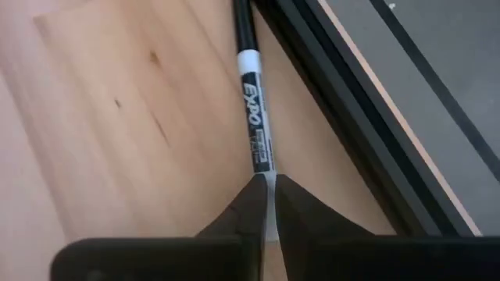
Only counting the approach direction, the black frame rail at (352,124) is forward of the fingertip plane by 0.8 in.
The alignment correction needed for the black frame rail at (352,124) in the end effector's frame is 1.6 in to the right and 0.8 in up.
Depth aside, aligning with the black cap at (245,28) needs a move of 0.5 in to the left and 2.6 in up.
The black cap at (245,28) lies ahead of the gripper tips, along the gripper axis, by 2.0 in.
